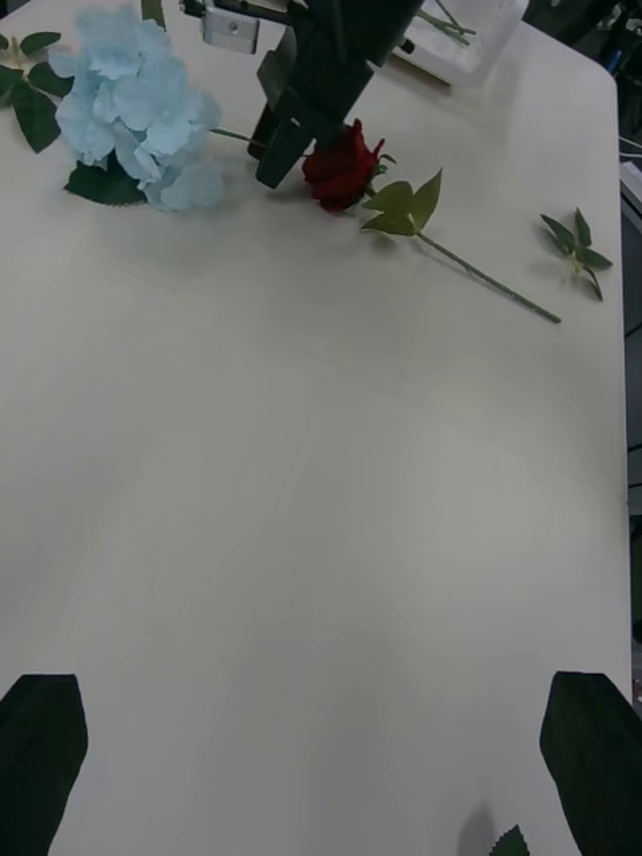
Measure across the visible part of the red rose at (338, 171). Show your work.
Physical size ≈ 6.6 cm
Edge pixels: (313, 197), (365, 146)
Size in pixels = √((365 − 313)² + (197 − 146)²) = 73 px
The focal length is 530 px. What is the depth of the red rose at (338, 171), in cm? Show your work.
Depth = focal length × physical size / size in pixels = 530 × 6.6 / 73 = 47.9 cm
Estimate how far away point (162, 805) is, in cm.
27.6
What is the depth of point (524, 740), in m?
0.350
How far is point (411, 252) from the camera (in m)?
0.538
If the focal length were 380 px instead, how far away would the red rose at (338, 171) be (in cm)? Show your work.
Depth = focal length × physical size / size in pixels = 380 × 6.6 / 73 = 34.4 cm
